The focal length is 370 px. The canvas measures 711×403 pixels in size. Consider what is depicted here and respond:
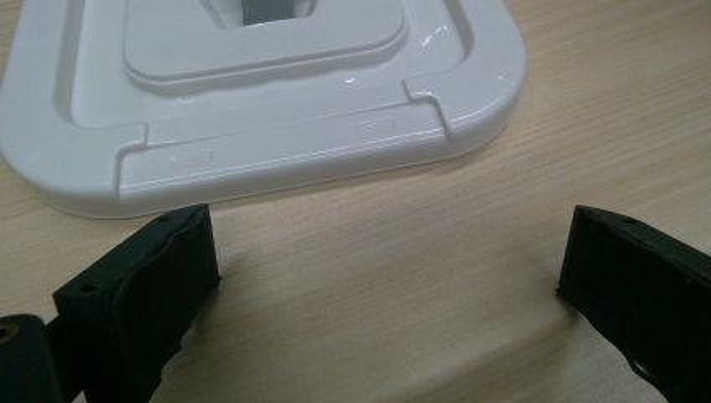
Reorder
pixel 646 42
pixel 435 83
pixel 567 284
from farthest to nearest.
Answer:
pixel 646 42 → pixel 435 83 → pixel 567 284

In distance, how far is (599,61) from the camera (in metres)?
0.134

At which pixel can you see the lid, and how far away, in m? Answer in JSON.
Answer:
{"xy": [277, 151], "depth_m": 0.104}

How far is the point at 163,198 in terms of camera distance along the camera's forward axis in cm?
10.3

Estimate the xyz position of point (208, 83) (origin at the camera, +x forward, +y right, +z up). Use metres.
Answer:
(0.118, -0.048, 0.039)

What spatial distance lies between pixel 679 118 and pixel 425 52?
0.292 ft

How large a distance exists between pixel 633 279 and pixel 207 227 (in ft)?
0.281

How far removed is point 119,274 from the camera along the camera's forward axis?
0.061 meters

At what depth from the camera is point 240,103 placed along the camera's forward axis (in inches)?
4.65

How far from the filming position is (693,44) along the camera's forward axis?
5.42 inches

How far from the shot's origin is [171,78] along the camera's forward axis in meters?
0.117

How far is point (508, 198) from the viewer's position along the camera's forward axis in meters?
0.109

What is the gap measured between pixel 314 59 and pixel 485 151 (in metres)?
0.063

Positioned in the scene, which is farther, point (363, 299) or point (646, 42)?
point (646, 42)

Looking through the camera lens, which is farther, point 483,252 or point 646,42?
point 646,42

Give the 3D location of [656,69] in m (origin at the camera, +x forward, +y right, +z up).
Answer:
(0.132, 0.110, 0.048)

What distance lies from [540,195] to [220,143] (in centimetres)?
9.6

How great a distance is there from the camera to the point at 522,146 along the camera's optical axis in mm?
117
